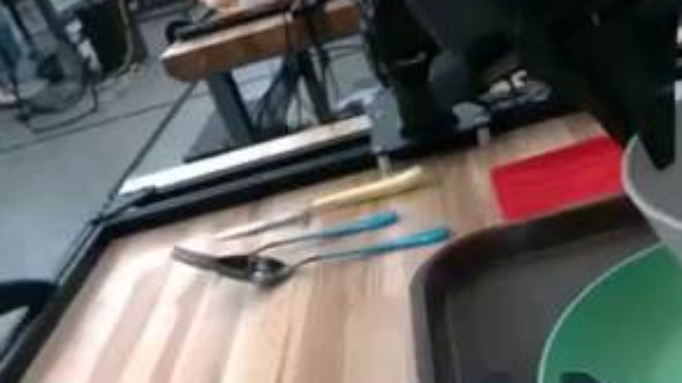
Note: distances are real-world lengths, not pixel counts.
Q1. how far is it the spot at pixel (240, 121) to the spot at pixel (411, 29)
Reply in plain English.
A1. The straight-line distance between the spot at pixel (240, 121) and the spot at pixel (411, 29) is 1.23 m.

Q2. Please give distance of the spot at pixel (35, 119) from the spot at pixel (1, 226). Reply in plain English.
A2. The real-world distance between the spot at pixel (35, 119) and the spot at pixel (1, 226) is approximately 1.61 m.

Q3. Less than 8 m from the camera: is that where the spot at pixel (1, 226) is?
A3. yep

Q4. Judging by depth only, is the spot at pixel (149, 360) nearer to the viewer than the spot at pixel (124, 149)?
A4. yep

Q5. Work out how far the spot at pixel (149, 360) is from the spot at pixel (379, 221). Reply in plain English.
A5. The distance of the spot at pixel (149, 360) from the spot at pixel (379, 221) is about 0.23 m.

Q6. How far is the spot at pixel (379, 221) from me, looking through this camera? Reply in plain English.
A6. The camera is separated from the spot at pixel (379, 221) by 0.69 m.

